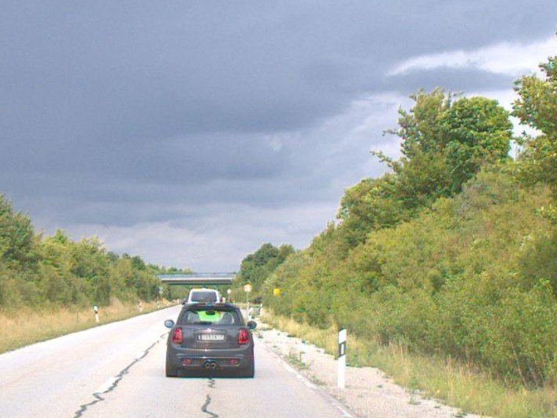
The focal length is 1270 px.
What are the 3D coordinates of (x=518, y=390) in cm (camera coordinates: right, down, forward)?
(423, 304, 2245)

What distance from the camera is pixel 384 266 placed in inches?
1925

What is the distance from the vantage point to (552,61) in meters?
26.9

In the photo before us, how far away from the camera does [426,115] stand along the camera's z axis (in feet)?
195

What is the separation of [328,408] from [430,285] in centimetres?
1870

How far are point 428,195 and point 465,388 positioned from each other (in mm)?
35864

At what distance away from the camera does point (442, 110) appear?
5926cm

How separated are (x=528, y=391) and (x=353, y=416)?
3702mm

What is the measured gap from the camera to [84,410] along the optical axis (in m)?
17.2

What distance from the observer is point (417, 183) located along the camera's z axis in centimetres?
5878

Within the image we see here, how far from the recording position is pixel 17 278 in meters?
76.3

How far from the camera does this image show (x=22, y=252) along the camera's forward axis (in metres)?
77.9

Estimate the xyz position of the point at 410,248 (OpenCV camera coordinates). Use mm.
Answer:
(4574, 1323, 44310)

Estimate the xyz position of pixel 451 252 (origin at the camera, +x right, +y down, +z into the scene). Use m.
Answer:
(5.74, 1.40, 42.55)

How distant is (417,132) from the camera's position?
197 feet
